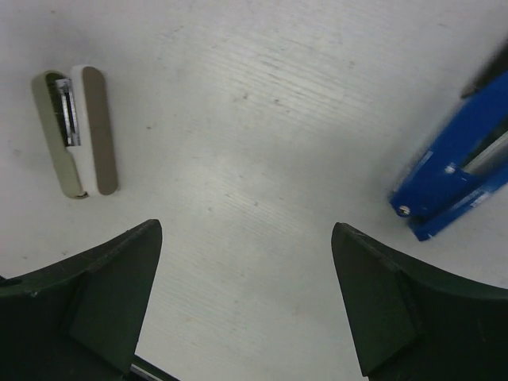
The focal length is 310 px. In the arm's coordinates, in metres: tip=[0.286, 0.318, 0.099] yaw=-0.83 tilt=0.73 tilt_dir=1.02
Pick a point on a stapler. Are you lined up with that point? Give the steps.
Stapler: pixel (71, 103)
Where the gripper would land, going straight down: (278, 193)
Offset right in the image ≈ -0.161 m
Offset up in the image ≈ 0.069 m
Image right, in the arm's axes = (cos(yaw), sin(yaw)) = (cos(-0.83), sin(-0.83)) = (0.675, -0.738)
Image up, in the arm's axes = (-sin(yaw), cos(yaw)) = (0.738, 0.675)
Move = offset right · image right + offset up · image up = -0.161 · (0.675, -0.738) + 0.069 · (0.738, 0.675) = (-0.058, 0.165) m
New position = tip + move = (0.286, 0.318) + (-0.058, 0.165) = (0.228, 0.483) m
Distance to move = √((-0.058)² + 0.165²) = 0.175 m
Lined up (within 0.02 m)? 0.175 ≥ 0.02, so no
